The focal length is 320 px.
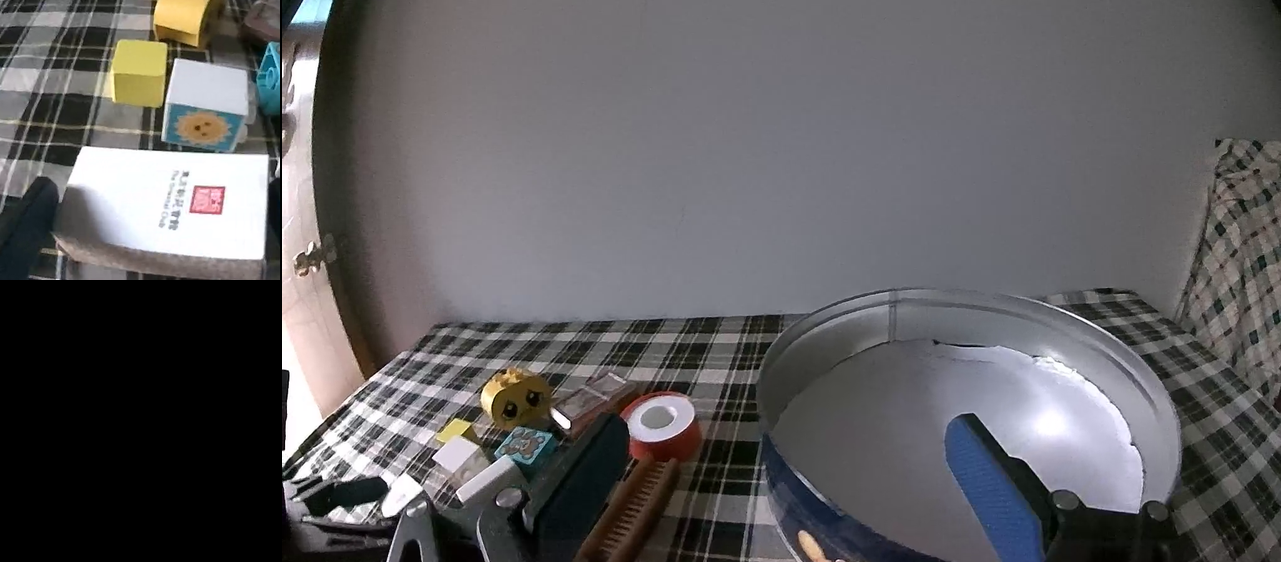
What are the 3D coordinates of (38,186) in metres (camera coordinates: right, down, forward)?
(-0.035, 0.016, 0.103)

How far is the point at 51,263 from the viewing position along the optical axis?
0.13 m

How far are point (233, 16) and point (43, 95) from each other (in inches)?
6.48

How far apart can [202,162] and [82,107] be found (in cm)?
9.2

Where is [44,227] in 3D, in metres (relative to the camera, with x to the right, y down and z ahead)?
(-0.032, 0.030, 0.102)

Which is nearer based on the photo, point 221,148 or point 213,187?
point 213,187

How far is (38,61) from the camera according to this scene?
0.663ft

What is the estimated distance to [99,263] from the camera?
11.6 cm

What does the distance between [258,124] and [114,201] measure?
4.08 inches

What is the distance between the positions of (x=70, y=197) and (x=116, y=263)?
30mm

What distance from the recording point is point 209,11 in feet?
0.62

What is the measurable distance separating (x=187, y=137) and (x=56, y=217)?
78mm

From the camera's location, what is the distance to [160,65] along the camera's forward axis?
0.17 m

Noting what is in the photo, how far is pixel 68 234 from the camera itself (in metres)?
0.10

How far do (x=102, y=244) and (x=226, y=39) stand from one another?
17.5 cm

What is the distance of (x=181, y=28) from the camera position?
0.607 feet

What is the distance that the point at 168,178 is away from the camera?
0.359ft

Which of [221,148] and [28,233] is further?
[221,148]

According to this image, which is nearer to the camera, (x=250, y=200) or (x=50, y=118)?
(x=250, y=200)

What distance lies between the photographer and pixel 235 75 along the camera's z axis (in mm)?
150

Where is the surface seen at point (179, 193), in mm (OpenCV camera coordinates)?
(13, 18, 106)

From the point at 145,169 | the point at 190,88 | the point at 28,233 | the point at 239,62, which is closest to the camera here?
the point at 28,233

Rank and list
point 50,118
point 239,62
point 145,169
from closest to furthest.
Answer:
point 145,169, point 50,118, point 239,62
